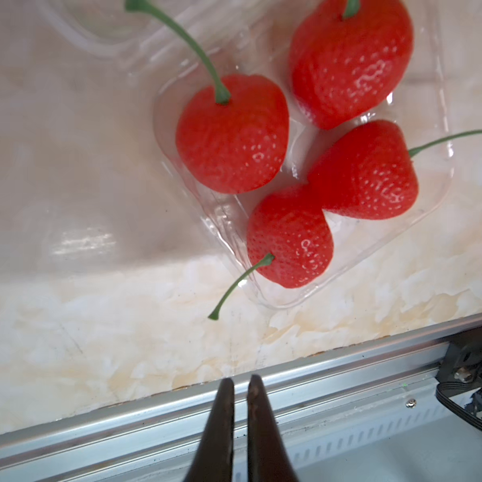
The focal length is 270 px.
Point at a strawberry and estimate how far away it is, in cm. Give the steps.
Position in the image: (350, 49)
Endpoints: (288, 64), (407, 64)
Apparent size = 407 - 288 = 119 px
Real size: about 3.9 cm
Distance = focal length * real size / apparent size = 270 * 3.9 / 119 = 8.8 cm
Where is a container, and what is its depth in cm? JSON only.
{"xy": [248, 44], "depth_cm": 10.2}
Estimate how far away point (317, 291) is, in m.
0.164
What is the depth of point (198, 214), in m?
0.124
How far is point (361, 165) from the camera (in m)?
0.102
